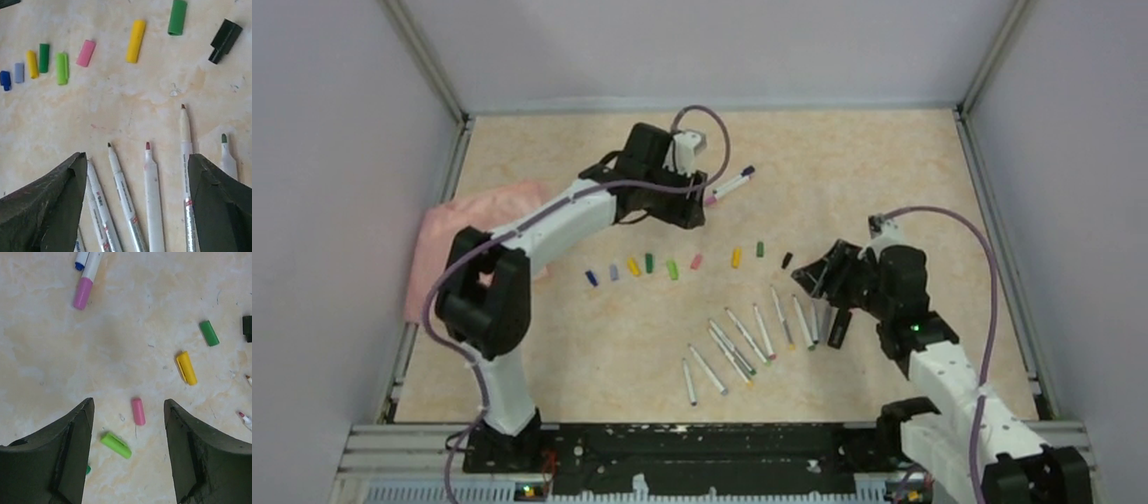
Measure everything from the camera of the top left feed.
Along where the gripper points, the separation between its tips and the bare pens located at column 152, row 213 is 2.3 cm.
